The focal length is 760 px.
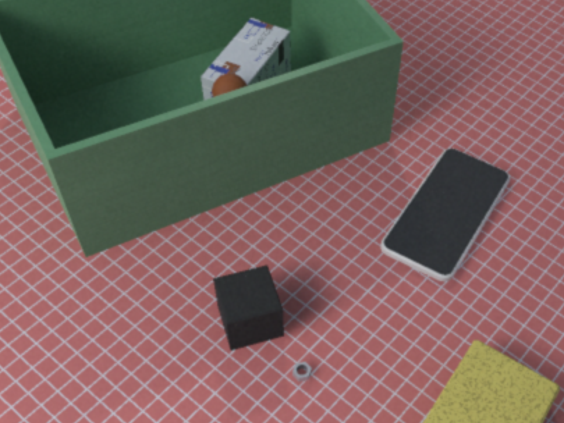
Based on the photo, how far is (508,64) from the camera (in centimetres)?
80.9

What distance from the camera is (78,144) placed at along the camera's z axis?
0.574 meters

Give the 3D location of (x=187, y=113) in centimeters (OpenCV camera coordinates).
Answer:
(-7.0, -7.4, 59.3)

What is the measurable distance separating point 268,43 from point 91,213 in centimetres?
22.8

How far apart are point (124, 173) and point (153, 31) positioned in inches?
8.53

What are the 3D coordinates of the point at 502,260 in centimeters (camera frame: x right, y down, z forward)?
(19.2, 4.3, 64.8)

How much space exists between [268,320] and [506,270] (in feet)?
0.707

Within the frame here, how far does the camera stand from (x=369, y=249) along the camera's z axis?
65.8 centimetres

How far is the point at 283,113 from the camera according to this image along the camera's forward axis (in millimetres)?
642

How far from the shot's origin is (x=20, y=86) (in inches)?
24.10

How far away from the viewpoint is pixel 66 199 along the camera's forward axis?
0.600 metres

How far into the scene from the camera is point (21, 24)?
70.3 cm

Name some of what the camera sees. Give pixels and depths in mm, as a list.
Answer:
- block (249, 306): 574 mm
- phone (446, 214): 670 mm

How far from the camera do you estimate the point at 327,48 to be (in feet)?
2.546

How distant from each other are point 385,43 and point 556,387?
0.313 meters
